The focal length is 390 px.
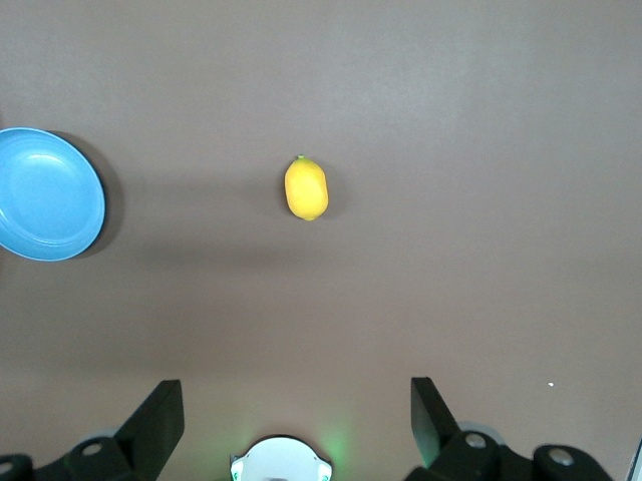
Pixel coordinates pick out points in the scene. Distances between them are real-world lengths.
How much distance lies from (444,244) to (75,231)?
57.1 centimetres

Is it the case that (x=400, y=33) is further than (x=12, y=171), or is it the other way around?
(x=12, y=171)

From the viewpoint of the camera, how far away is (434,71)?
1.783ft

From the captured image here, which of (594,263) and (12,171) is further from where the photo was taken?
(594,263)

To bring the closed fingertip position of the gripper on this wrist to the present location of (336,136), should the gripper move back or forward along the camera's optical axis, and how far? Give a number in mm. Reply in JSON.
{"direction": "forward", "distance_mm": 405}

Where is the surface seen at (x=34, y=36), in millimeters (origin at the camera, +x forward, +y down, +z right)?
(529, -282, -396)

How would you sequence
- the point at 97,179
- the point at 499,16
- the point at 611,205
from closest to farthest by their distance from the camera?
the point at 499,16 < the point at 97,179 < the point at 611,205

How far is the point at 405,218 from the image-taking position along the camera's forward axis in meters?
0.602

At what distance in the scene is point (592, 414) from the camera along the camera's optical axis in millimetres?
703

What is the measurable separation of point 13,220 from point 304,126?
46.4 centimetres

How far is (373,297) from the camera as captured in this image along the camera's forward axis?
2.091 ft

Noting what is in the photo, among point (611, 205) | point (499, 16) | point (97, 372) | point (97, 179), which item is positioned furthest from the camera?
point (97, 372)

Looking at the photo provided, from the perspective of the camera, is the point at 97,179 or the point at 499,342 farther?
the point at 499,342

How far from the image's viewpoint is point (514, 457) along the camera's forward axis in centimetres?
10.5

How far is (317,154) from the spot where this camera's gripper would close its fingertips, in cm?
45.3

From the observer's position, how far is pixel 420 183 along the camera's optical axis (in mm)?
587

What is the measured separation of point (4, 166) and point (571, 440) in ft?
3.473

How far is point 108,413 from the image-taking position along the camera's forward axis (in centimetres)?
69.8

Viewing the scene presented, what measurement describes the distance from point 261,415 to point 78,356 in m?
0.334

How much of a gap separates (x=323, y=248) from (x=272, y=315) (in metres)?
0.144

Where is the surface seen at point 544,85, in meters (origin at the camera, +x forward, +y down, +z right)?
(0.549, -0.224, 0.315)

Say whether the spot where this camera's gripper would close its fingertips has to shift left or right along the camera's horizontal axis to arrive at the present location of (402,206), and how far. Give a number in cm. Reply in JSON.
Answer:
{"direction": "right", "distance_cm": 13.2}

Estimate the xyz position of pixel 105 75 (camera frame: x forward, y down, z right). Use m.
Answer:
(0.543, -0.235, -0.307)

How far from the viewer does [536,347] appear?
66.4cm

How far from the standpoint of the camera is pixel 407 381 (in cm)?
68.1

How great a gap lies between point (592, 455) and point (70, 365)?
3.180 feet

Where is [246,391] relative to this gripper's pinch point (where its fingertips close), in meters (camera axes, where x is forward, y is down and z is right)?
(0.522, 0.205, -0.126)
